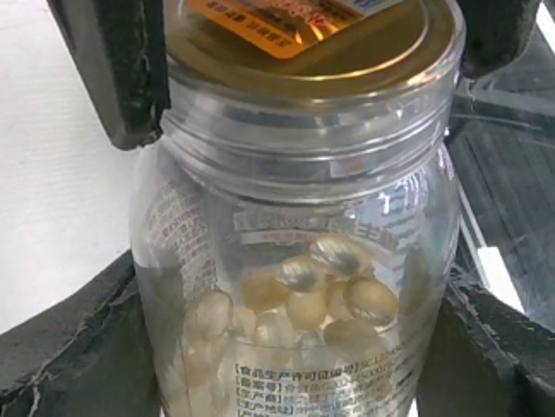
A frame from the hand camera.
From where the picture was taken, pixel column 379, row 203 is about 0.084 meters away.
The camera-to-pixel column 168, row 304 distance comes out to 0.101 meters.
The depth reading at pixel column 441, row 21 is 0.080 meters.
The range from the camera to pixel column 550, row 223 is 0.373 meters.
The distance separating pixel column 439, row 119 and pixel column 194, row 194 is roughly 0.032 meters.
